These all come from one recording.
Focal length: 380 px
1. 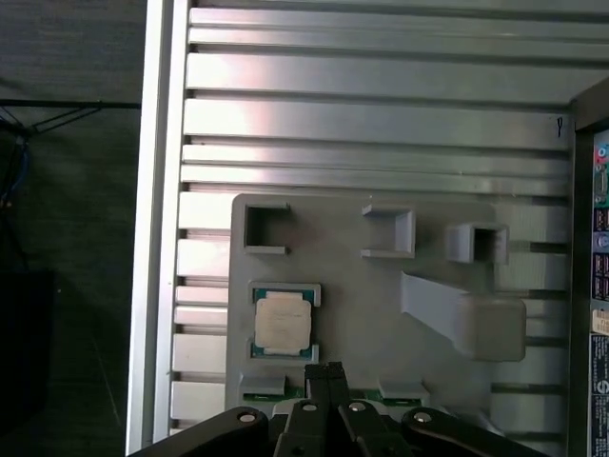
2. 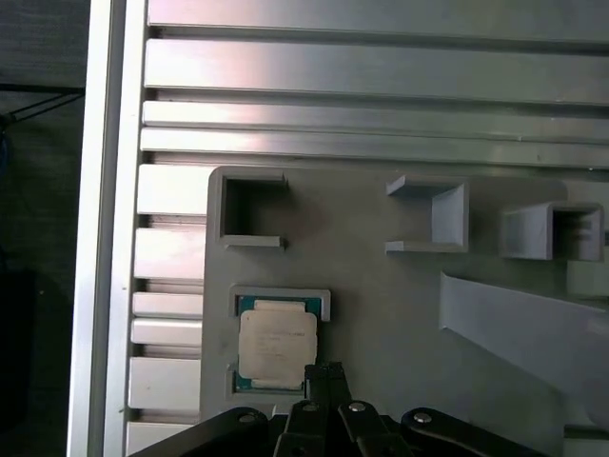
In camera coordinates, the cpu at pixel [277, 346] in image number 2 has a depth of 20.9 centimetres.
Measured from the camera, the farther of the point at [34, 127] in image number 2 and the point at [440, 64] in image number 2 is the point at [34, 127] in image number 2.
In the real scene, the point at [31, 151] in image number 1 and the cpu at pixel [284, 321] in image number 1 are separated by 126.4 centimetres, point to point.
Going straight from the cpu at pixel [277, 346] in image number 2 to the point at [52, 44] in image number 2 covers 132.4 centimetres.
